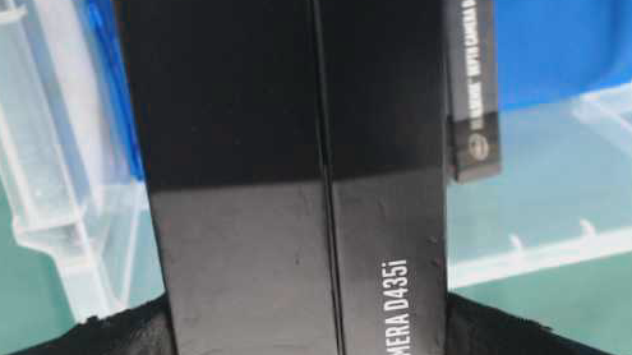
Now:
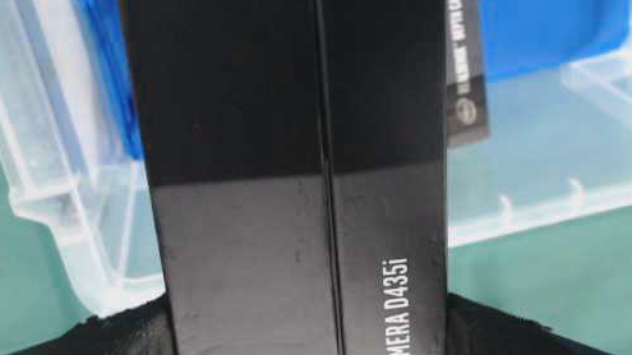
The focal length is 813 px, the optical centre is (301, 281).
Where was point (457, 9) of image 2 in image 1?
[473, 45]
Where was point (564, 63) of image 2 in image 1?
[577, 94]
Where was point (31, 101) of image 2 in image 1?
[38, 131]
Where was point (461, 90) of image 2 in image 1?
[474, 125]
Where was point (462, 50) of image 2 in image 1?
[477, 86]
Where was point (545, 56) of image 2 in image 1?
[557, 87]
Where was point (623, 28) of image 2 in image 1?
out of view
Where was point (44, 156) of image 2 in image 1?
[49, 187]
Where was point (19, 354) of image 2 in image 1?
on the gripper
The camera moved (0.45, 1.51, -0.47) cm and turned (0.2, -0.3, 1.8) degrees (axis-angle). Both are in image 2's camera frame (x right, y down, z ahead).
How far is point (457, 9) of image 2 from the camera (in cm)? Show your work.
Match in image 1: (473, 45)
Lens distortion: small
With the camera's turn undone = (473, 45) rotated by (-0.2, 0.3, -1.8) degrees = (470, 42)
Shift in y = 42 - 9 = 33 px
Pixels from centre = 42 - 281 = -239 px
Depth = (focal length * move down - pixels from centre * move ahead) / shift = (813 * 1.51 - (-239) * (-0.47)) / 33 = (1227.63 - 112.33) / 33 = 1115.3 / 33 = 33.8 cm
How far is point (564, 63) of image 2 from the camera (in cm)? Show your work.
Match in image 1: (577, 94)
Lens distortion: small
With the camera's turn undone = (577, 94) rotated by (-0.2, 0.3, -1.8) degrees = (576, 88)
Shift in y = 88 - 63 = 25 px
Pixels from centre = 88 - 281 = -193 px
Depth = (focal length * move down - pixels from centre * move ahead) / shift = (813 * 1.51 - (-193) * (-0.47)) / 25 = (1227.63 - 90.71) / 25 = 1136.92 / 25 = 45.5 cm
